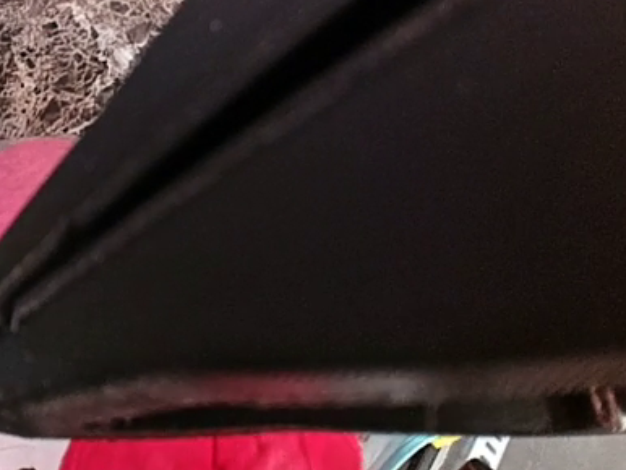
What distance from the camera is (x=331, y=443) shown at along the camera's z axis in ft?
0.307

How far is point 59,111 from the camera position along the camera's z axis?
9.01 inches

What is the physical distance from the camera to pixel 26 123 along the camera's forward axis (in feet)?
0.719

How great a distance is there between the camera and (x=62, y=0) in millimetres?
235

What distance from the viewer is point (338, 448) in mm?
94

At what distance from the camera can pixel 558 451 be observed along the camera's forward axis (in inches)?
17.13

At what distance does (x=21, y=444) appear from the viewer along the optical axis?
7.84 inches

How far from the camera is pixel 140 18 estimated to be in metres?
0.260
